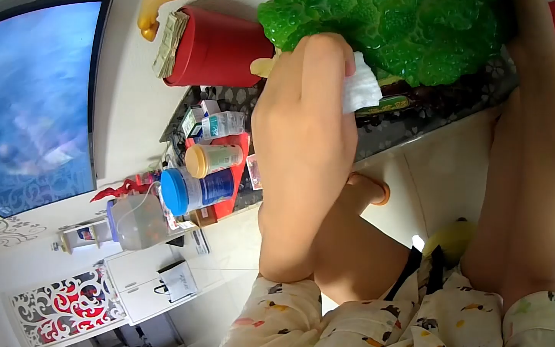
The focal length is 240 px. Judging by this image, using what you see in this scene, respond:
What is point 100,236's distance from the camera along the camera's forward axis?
175.9 cm

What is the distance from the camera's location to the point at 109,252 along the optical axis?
1.80 m

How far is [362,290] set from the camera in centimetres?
37.0

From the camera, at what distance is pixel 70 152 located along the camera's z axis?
0.59 m

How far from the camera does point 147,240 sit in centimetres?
117.3

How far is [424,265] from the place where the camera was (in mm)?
400

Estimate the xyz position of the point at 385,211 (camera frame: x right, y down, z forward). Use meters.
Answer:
(0.359, 0.120, 0.717)

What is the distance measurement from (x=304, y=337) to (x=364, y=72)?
11.34 inches

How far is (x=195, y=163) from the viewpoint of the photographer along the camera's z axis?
0.51 meters

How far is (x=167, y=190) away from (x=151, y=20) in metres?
0.49

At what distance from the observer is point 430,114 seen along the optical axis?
0.976 ft

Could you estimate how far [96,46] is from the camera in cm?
29.1

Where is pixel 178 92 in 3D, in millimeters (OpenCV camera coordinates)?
(-319, -271, 694)

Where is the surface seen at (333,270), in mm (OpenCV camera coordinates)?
(102, 170, 386)
